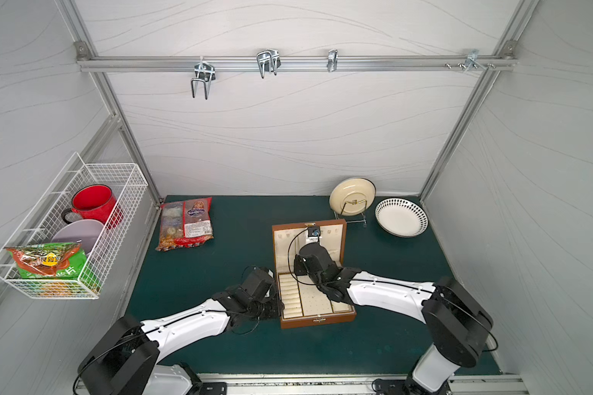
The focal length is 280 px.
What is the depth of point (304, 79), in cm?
89.2
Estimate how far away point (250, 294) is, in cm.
66.1
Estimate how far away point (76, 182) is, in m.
0.732
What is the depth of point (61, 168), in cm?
68.5
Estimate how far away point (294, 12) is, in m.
0.745
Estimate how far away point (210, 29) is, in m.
0.773
